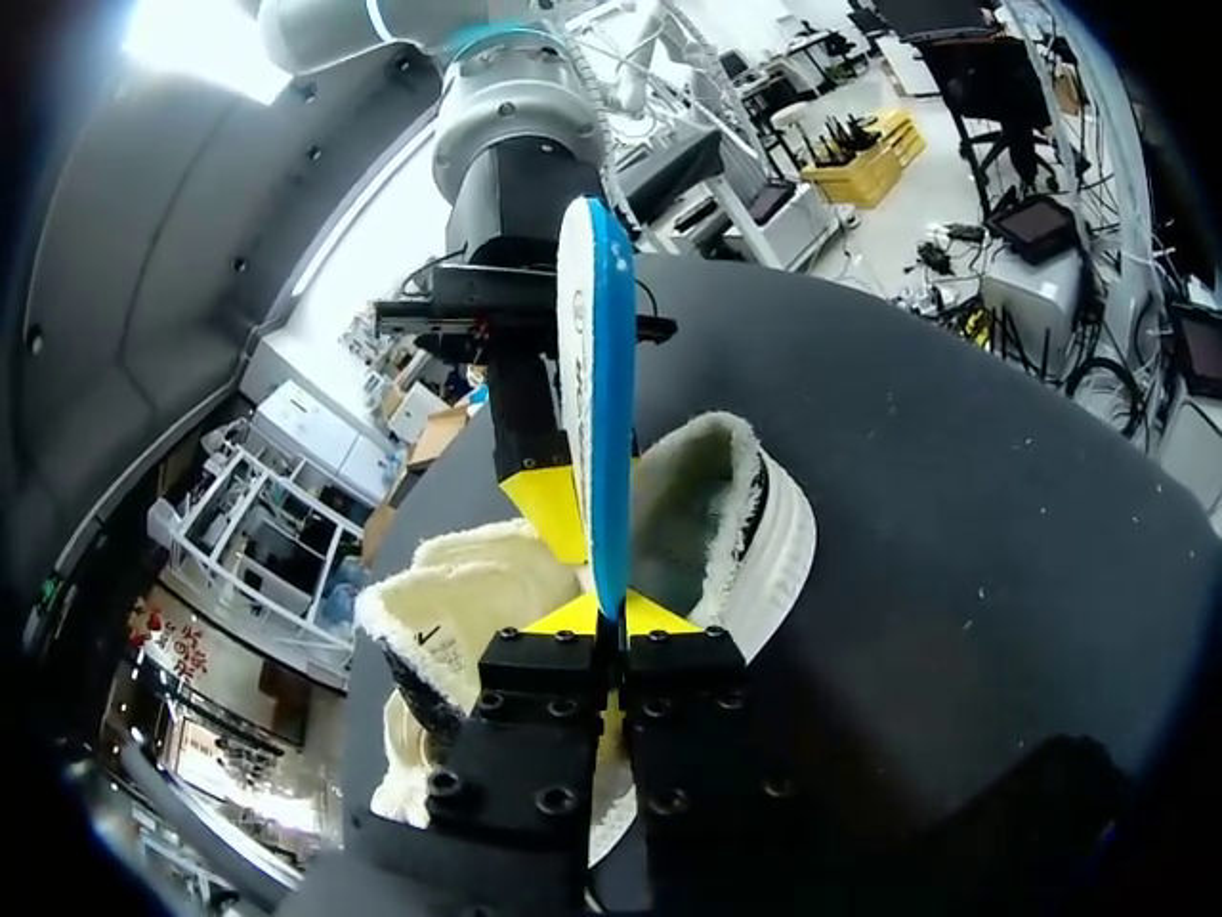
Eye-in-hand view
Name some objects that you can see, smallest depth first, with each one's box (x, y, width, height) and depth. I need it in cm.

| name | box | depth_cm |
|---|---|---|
| white fleece shoe | [357, 413, 458, 451] | 12.2 |
| yellow plastic crate | [802, 143, 99, 65] | 130.6 |
| cardboard box | [407, 407, 61, 63] | 144.1 |
| cardboard box | [361, 502, 36, 65] | 156.5 |
| white cabinet | [252, 382, 141, 126] | 305.4 |

